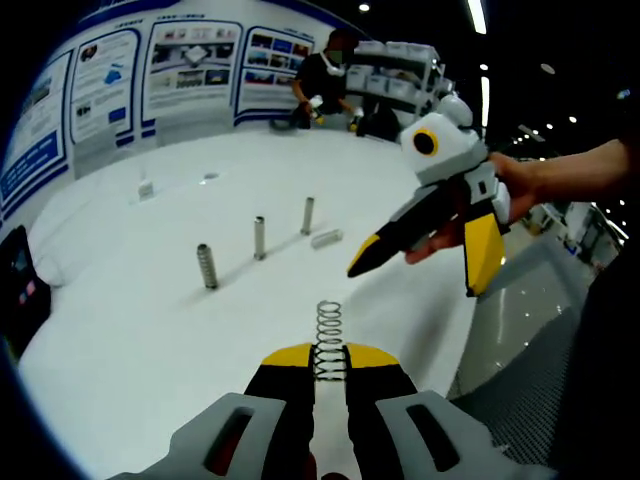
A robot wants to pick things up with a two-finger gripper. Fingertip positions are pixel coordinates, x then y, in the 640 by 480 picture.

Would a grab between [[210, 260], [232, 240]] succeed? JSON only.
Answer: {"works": false, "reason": "finger_hits_object"}

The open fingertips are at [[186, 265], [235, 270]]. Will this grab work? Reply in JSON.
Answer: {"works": true}

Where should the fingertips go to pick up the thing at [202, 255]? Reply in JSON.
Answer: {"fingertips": [[199, 289], [215, 253]]}

